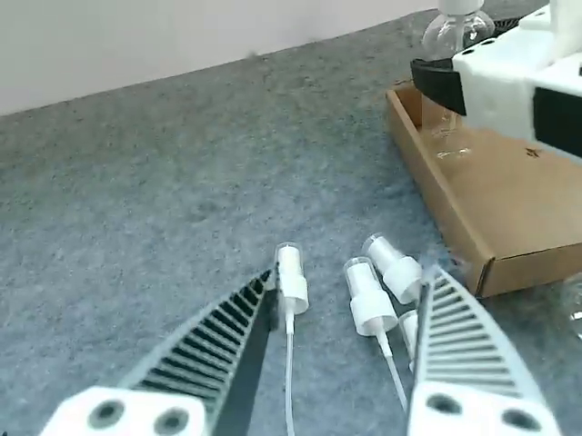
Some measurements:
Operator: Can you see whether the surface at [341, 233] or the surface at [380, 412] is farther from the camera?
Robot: surface at [341, 233]
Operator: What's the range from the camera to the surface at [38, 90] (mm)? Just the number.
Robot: 460
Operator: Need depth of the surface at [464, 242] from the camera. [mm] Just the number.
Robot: 226
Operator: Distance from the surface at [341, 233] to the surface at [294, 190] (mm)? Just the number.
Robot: 58
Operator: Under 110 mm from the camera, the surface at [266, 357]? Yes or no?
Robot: no
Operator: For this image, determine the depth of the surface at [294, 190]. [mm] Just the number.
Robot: 320
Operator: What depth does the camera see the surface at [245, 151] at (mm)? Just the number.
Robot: 362
